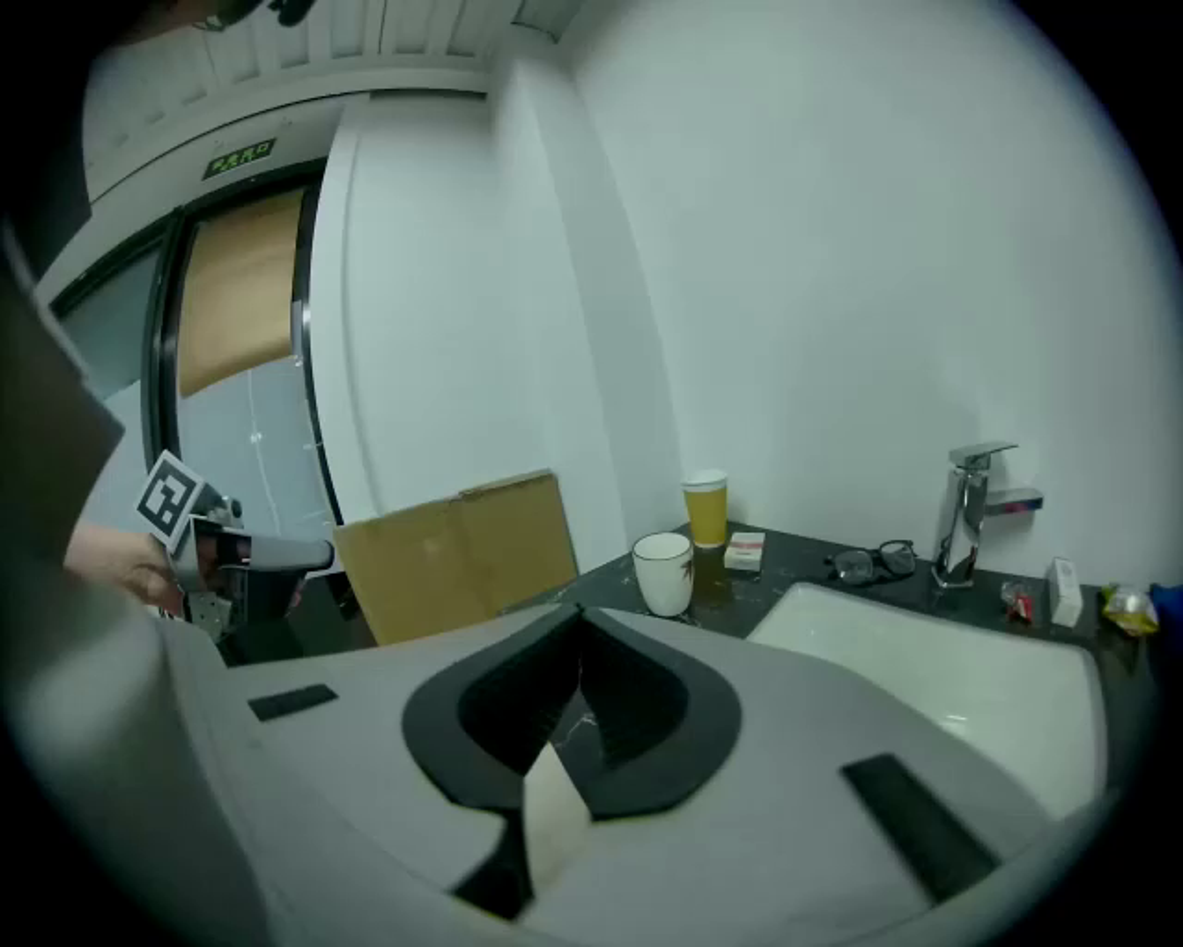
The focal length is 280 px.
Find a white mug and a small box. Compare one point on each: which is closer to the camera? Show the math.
White mug: pixel (664, 574), depth: about 31.6 cm
Small box: pixel (747, 550), depth: about 40.5 cm
Depths: 31.6 < 40.5
Closer to the camera: white mug
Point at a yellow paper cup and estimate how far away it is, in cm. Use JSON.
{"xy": [703, 511], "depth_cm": 47.0}
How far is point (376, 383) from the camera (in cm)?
60.7
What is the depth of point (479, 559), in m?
0.732
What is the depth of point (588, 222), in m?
0.497
